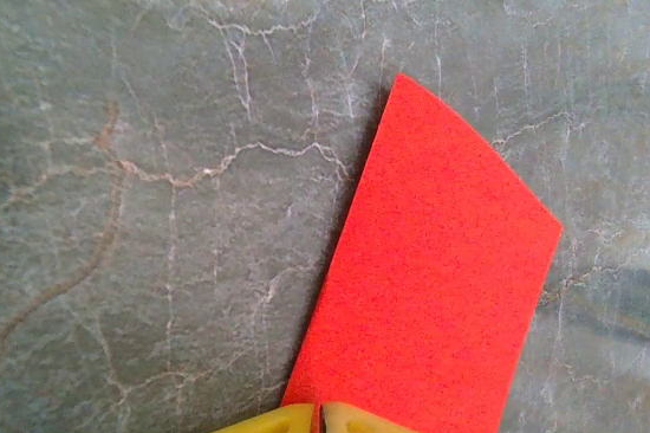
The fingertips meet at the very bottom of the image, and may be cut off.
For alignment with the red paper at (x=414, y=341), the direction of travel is right.
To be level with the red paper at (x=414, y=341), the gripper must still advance 2 cm.
